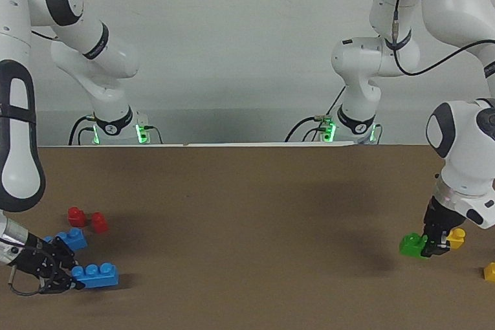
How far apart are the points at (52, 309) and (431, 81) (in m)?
1.808
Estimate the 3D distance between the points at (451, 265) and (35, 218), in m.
1.096
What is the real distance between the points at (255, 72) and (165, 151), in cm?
75.5
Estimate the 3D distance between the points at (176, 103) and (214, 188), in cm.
88.9
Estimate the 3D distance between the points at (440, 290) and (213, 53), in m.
1.278
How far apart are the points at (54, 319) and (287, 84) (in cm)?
140.1
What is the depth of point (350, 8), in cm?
154.0
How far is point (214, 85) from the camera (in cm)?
180.3
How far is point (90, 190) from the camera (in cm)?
113.1
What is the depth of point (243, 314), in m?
0.924
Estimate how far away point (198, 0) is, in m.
1.492
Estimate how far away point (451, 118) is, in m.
0.701
